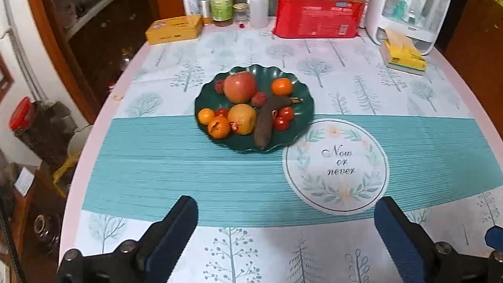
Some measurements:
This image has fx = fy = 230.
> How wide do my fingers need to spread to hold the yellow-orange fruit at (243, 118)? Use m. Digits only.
0.05
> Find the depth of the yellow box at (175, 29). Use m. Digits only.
0.62
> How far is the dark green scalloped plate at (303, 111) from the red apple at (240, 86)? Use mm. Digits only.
136
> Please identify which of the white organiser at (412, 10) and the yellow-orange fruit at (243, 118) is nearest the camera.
yellow-orange fruit
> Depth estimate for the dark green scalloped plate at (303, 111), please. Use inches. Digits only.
18
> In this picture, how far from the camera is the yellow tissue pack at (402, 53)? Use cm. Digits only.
59
